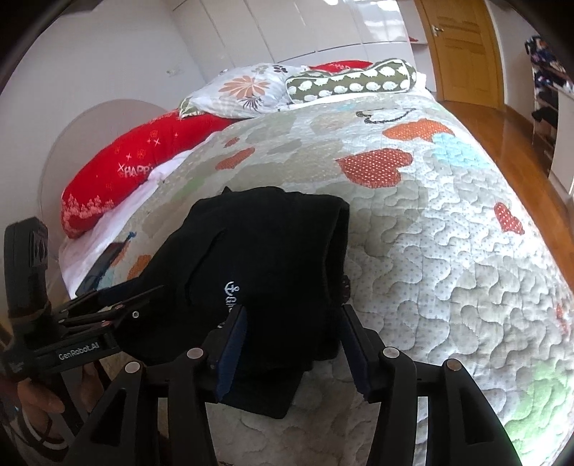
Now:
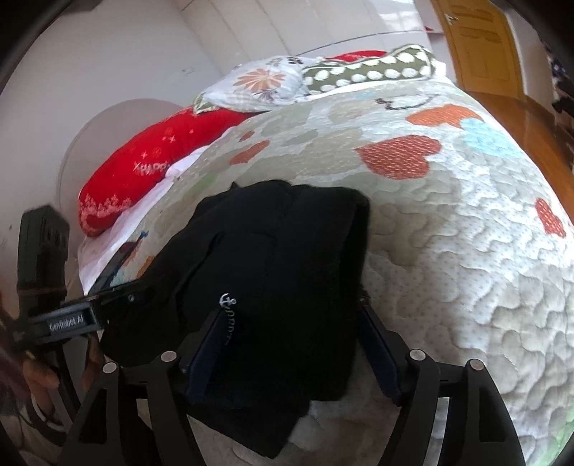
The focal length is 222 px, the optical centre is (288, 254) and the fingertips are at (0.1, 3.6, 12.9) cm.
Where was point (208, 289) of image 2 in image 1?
[217, 278]
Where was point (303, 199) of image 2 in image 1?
[297, 204]
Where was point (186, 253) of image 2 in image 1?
[190, 249]
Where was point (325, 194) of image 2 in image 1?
[315, 200]
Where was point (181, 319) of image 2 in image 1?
[191, 306]
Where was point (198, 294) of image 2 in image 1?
[204, 284]
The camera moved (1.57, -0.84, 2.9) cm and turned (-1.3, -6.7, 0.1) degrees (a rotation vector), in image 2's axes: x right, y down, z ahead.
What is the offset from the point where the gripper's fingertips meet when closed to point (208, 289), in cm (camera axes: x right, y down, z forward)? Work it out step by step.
In image 1: (217, 278)
Lens distortion: small
Corrected for the turn = (217, 278) rotated by (1.3, 6.7, -0.1) degrees = (245, 272)
Parallax in x = 245 - 208 = 37 px
Pixels from centre = 245 - 288 = -43 px
Depth = (focal length · move right - pixels from centre · move ahead) / parallax = (222 · 1.57 - (-43) · 2.9) / 37 = (348.54 - (-124.7)) / 37 = 473.24 / 37 = 12.8 cm
Right of the camera ≈ -4.9 cm
Down from the camera ≈ 2.1 cm
Offset = (right, down, depth) - fingertips = (-4.9, 2.1, 12.8) - (0.1, 3.6, 12.9) = (-5.0, -1.5, -0.1) cm
Between the fingers? maybe
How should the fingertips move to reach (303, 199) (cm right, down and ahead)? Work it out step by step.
In image 1: (297, 204)
Lens distortion: small
Corrected for the turn = (297, 204) rotated by (1.3, 6.7, -0.1) degrees = (323, 198)
Parallax in x = 323 - 303 = 20 px
Pixels from centre = 323 - 288 = 35 px
Depth = (focal length · move right - pixels from centre · move ahead) / parallax = (222 · 1.57 - 35 · 2.9) / 20 = (348.54 - 101.5) / 20 = 247.04 / 20 = 12.4 cm
Right of the camera = (x - centre x) · depth / focal length = (303 - 288) · 12.4 / 222 = 0.8 cm
Down from the camera = (y - centre y) · depth / focal length = (199 - 254) · 12.4 / 222 = -3.1 cm
Offset = (right, down, depth) - fingertips = (0.8, -3.1, 12.4) - (0.1, 3.6, 12.9) = (0.7, -6.7, -0.5) cm
Between the fingers? no
